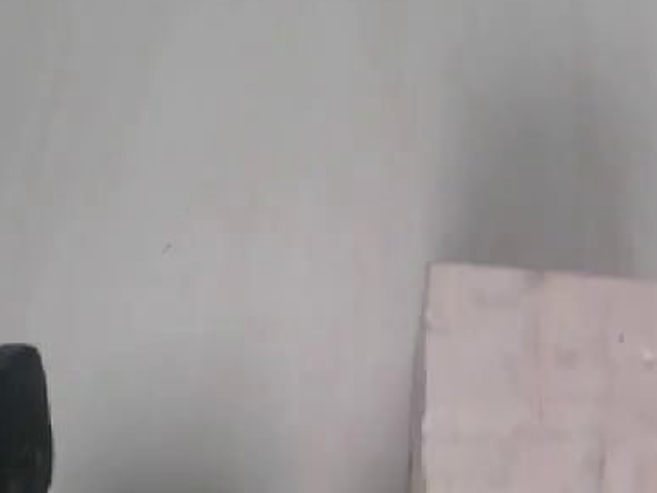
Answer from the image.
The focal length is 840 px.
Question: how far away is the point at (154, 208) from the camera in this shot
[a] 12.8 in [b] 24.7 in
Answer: a

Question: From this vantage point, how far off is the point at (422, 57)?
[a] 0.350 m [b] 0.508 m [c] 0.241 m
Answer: a

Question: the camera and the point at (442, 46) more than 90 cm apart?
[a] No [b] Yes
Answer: a

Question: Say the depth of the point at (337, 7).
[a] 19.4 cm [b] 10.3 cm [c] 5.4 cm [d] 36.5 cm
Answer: d

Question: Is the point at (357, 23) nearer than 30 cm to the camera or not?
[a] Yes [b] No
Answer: b

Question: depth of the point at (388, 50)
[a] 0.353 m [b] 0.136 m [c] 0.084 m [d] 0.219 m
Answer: a

